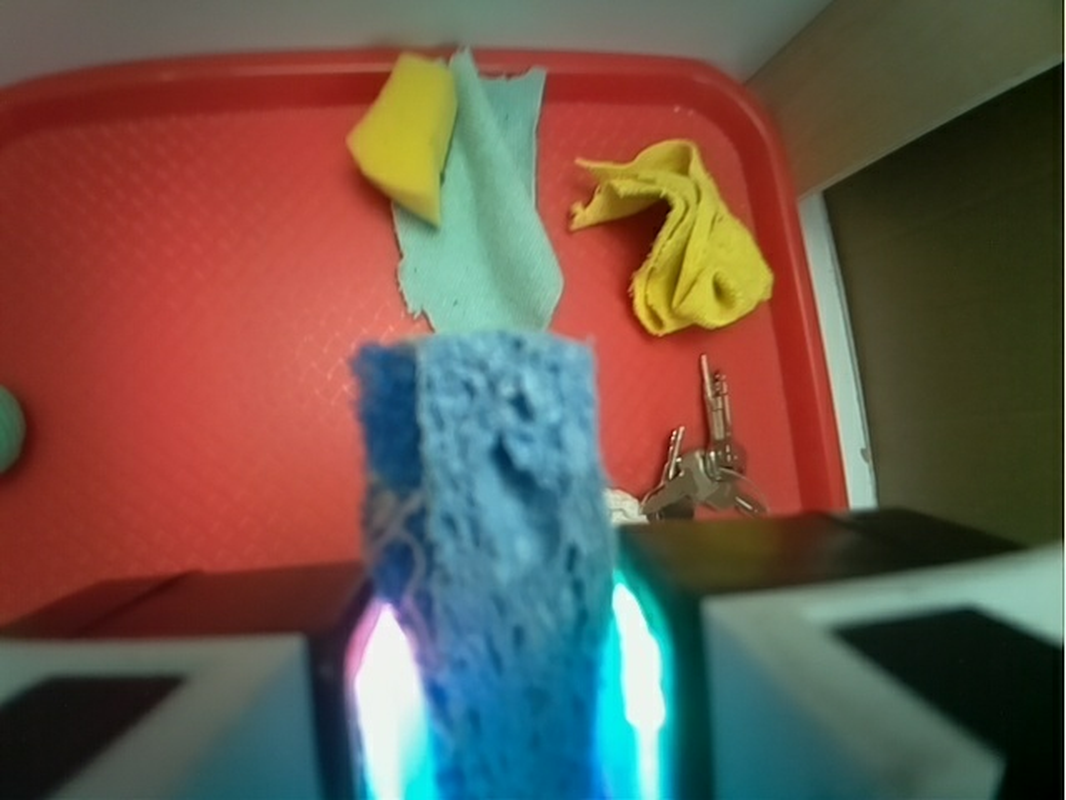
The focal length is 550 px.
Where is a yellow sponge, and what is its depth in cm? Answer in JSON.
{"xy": [405, 149], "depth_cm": 21.0}
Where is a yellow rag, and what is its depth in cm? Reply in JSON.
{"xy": [692, 244], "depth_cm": 23.7}
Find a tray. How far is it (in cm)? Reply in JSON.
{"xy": [202, 335], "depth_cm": 21.8}
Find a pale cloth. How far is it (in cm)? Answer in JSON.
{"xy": [492, 215], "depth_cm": 23.1}
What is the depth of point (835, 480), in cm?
27.2
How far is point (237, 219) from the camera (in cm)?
22.3
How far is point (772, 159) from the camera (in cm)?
27.5
